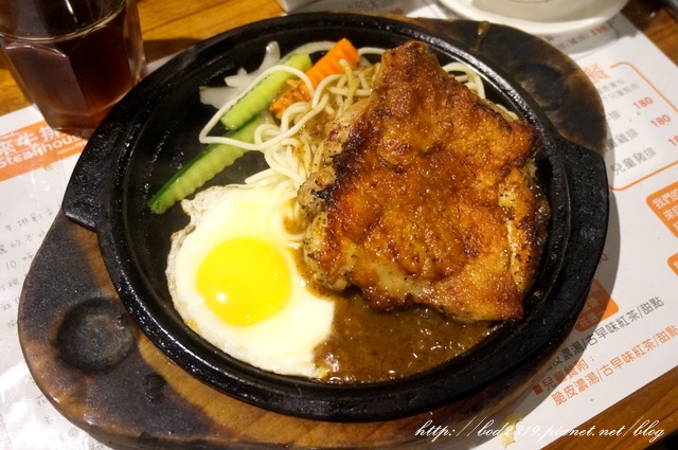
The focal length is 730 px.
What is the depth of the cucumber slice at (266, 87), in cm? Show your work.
Endpoints: (224, 127), (309, 55)
Actual size ≈ 6.1 cm
Size in pixels = √((309 - 224)² + (127 - 55)²) = 111 px
Distance = focal length × actual size / size in pixels = 730 × 6.1 / 111 = 40.1 cm
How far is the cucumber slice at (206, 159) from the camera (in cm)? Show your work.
Endpoints: (149, 208), (264, 120)
Actual size ≈ 7.5 cm
Size in pixels = √((264 - 149)² + (208 - 120)²) = 145 px
Distance = focal length × actual size / size in pixels = 730 × 7.5 / 145 = 37.8 cm
